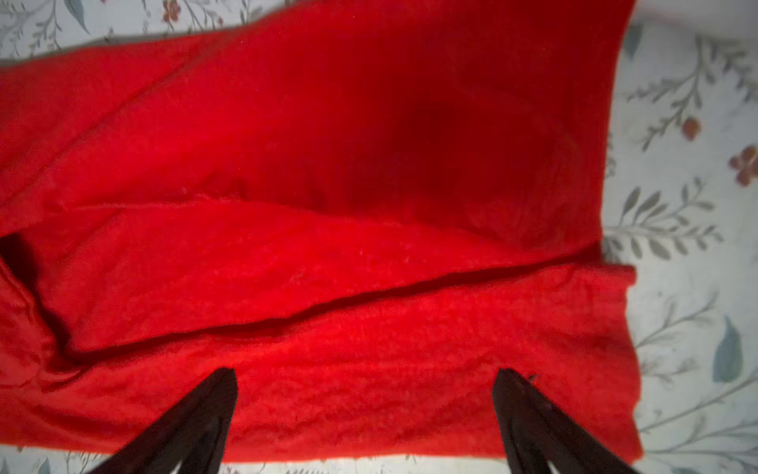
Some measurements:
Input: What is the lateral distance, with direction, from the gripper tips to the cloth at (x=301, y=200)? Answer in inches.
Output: left by 1.4 in
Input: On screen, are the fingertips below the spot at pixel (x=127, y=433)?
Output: no
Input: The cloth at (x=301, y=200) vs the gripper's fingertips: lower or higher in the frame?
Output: higher
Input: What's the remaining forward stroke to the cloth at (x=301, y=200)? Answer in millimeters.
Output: about 85 mm
